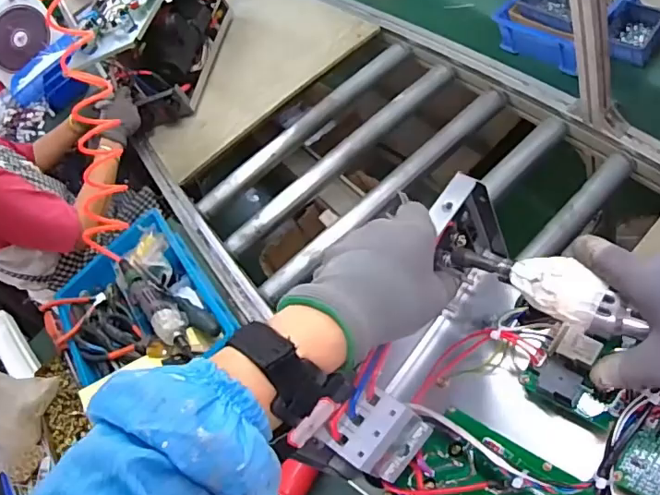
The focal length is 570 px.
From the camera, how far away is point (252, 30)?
1556mm

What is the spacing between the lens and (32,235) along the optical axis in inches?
44.86

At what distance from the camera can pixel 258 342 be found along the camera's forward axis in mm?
306

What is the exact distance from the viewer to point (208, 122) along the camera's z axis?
4.455ft

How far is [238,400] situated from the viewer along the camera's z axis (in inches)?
11.02

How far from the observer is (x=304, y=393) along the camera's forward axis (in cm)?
30.7

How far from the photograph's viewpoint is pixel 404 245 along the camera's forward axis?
36.5 cm

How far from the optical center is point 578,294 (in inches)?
13.58
